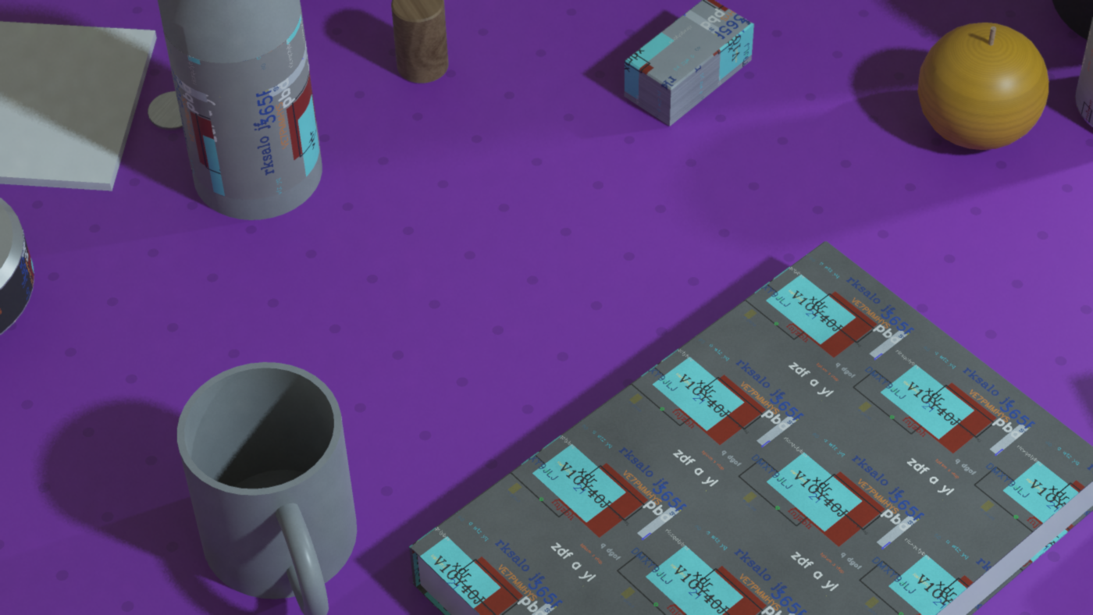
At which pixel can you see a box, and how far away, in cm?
(688, 60), 115.0 cm

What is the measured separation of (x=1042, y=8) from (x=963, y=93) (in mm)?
129

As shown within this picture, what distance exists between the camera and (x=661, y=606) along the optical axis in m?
0.948

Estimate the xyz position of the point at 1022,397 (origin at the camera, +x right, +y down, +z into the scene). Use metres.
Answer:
(0.207, 0.039, 1.011)

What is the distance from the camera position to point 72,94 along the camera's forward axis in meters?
1.173

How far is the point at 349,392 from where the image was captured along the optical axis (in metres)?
1.058

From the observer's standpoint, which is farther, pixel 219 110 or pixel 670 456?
pixel 219 110

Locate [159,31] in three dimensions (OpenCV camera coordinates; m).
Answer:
(-0.201, -0.143, 1.208)

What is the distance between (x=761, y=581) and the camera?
954mm

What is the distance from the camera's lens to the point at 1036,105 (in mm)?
1114

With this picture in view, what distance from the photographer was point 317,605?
0.933 meters

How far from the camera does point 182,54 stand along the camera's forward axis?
1.048 metres

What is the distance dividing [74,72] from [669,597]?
1.449ft

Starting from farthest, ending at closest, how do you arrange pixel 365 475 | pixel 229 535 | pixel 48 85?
pixel 48 85 > pixel 365 475 > pixel 229 535

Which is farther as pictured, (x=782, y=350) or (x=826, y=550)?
(x=782, y=350)

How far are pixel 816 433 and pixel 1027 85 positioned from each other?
22.3 centimetres

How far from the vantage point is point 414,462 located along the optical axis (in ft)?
3.387

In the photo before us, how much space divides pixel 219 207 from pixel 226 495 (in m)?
0.231
